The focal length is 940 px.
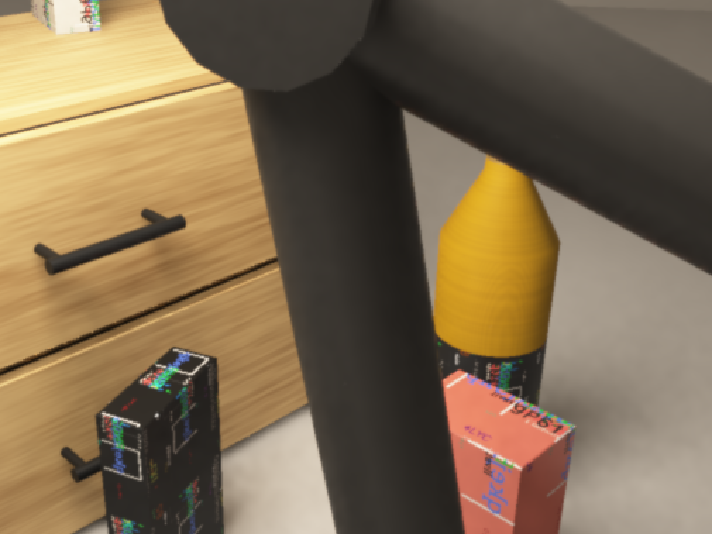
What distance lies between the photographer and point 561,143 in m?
0.310

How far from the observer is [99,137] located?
24.40 inches

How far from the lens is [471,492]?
1.976ft

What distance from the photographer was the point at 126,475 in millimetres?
604

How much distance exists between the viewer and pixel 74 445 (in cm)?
69.3

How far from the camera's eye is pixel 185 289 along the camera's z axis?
0.725m

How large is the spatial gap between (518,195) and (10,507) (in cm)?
43.0

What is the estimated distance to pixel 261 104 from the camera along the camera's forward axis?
0.324 meters

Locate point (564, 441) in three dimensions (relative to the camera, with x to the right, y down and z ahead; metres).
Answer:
(0.130, 0.110, 0.603)

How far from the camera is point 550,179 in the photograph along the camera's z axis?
32.4 centimetres

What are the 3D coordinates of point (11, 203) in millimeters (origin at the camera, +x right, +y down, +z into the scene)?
(-221, -41, 587)

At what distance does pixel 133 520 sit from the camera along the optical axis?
620 millimetres

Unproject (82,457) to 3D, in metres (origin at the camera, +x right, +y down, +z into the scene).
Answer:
(-0.209, 0.145, 0.703)
